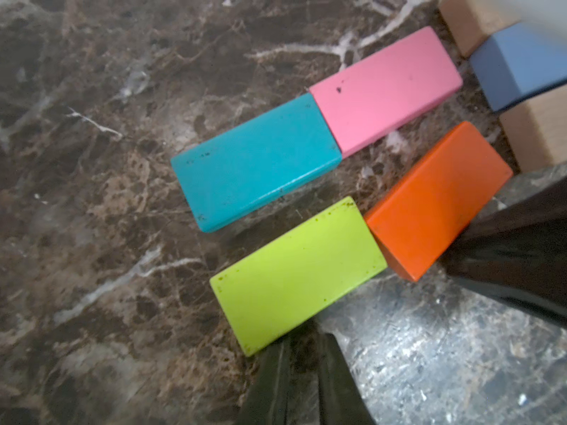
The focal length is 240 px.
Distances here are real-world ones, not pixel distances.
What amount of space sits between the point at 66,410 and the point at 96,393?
0.012 m

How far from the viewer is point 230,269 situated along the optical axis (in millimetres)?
89

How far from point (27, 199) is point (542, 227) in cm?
18.7

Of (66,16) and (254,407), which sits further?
(66,16)

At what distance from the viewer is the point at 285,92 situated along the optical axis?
110mm

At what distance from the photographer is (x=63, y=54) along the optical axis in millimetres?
113

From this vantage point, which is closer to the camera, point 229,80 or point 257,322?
point 257,322

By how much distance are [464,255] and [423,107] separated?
2.34 inches

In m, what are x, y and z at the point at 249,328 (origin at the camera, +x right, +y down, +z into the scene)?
(-0.012, 0.039, 0.087)

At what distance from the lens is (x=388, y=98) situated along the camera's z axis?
9.4cm

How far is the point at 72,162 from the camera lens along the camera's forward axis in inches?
4.27

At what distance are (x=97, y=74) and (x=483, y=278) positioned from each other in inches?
6.84

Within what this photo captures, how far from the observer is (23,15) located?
0.377ft

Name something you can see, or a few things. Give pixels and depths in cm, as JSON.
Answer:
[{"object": "orange brick", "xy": [437, 198], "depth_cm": 9.0}, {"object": "teal brick", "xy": [257, 162], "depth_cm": 9.2}, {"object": "blue wedge", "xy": [528, 66], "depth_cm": 9.4}, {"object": "pink brick", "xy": [385, 90], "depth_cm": 9.5}, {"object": "lime-green brick", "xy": [297, 272], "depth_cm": 8.9}]

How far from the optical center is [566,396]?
95 millimetres

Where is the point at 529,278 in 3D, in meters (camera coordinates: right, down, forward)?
(0.071, 0.018, 0.062)

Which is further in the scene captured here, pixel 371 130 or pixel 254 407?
pixel 371 130

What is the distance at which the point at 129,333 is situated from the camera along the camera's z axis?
0.333ft
